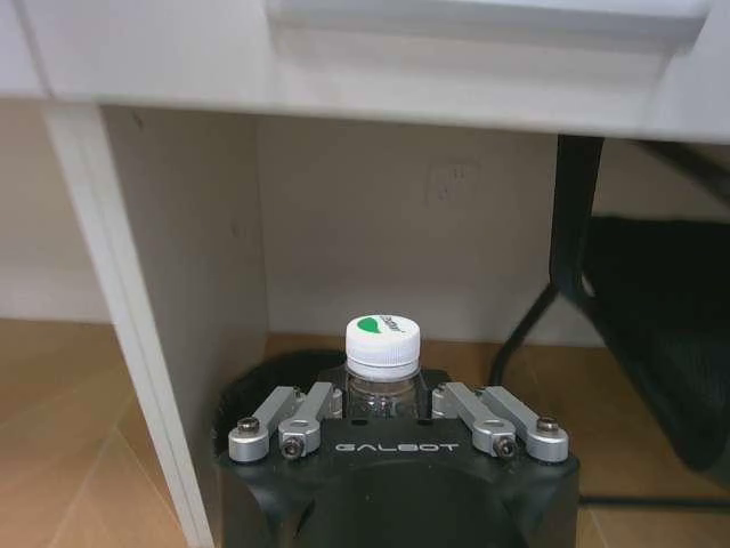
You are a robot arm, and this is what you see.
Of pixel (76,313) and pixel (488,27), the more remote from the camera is pixel (76,313).
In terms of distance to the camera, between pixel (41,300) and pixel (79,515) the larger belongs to pixel (41,300).
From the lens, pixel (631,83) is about 25.5 cm away.
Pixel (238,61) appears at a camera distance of 24.8 cm.
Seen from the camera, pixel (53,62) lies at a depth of 24.9 cm.
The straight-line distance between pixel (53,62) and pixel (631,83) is 32.9 cm.
